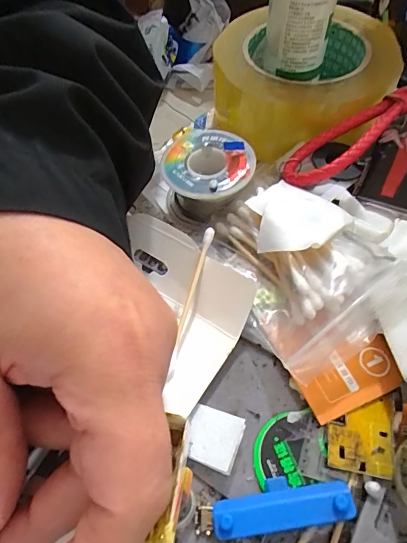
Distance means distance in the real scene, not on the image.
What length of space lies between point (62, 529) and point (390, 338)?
14.0 cm

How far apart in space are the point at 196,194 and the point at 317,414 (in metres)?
0.124

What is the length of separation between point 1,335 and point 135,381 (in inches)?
1.53

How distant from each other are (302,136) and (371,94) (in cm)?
4.5

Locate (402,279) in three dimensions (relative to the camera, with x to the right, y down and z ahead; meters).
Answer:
(0.088, 0.004, 0.167)

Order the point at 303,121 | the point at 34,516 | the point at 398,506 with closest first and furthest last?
the point at 34,516 → the point at 398,506 → the point at 303,121

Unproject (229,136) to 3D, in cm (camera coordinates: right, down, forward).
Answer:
(1.6, -8.1, 22.8)

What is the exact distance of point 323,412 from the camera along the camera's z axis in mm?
158

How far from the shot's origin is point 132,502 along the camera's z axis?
0.095 meters

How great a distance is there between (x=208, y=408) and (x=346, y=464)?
0.191 ft

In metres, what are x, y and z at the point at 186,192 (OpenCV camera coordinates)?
(-0.009, -0.043, 0.209)

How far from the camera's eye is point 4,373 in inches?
4.52

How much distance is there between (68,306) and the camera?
100 mm

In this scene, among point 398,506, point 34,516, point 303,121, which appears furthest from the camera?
point 303,121

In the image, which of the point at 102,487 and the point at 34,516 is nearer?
the point at 102,487

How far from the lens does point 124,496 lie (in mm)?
95

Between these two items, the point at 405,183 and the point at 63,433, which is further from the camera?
the point at 405,183

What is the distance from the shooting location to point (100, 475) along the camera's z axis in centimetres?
9.6

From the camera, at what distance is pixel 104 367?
98 millimetres

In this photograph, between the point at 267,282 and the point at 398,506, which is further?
the point at 267,282

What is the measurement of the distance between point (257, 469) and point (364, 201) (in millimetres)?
150

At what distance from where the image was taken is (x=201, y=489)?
0.501ft

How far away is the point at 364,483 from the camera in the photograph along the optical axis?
145 millimetres
